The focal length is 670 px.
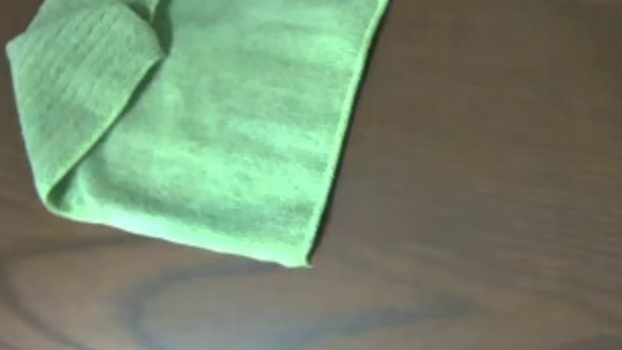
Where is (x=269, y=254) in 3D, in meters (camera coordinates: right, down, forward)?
(-0.023, 0.045, 0.381)

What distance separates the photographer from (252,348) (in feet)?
1.23

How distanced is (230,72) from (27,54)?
12.9 cm

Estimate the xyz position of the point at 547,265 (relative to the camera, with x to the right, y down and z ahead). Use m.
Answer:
(0.126, 0.048, 0.341)

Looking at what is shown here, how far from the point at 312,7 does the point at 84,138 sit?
161 mm

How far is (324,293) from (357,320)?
0.078ft

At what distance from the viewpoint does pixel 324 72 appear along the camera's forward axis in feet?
1.31

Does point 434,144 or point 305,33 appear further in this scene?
point 305,33

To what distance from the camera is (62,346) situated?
40.8 cm

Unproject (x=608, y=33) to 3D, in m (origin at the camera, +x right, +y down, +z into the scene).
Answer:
(0.168, -0.080, 0.359)

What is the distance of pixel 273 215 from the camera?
38.6 centimetres

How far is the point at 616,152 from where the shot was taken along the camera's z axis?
1.127 ft

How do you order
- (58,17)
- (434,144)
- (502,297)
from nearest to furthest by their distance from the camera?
(502,297) < (434,144) < (58,17)

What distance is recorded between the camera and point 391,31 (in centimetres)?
39.5

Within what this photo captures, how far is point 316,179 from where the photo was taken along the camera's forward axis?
0.39m

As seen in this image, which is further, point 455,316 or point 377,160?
point 377,160

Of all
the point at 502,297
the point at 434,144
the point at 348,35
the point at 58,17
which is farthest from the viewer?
the point at 58,17

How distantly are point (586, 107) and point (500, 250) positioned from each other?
9.3 centimetres

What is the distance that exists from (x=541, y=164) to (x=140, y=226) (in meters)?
0.23

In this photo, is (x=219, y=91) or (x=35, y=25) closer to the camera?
(x=219, y=91)

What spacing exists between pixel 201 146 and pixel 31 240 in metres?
0.12

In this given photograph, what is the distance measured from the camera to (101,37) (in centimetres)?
43.1

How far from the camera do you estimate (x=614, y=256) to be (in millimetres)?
332
